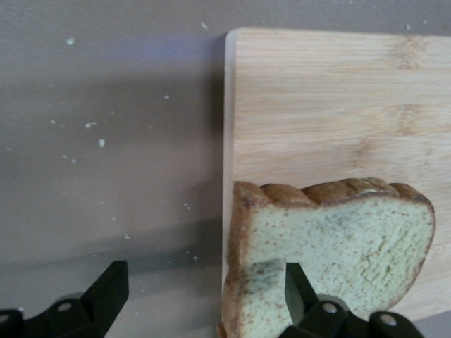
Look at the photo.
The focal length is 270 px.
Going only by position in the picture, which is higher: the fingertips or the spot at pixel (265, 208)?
The spot at pixel (265, 208).
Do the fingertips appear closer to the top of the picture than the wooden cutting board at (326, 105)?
No.
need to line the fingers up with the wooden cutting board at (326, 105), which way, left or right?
Right.
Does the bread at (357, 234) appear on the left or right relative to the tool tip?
Right.
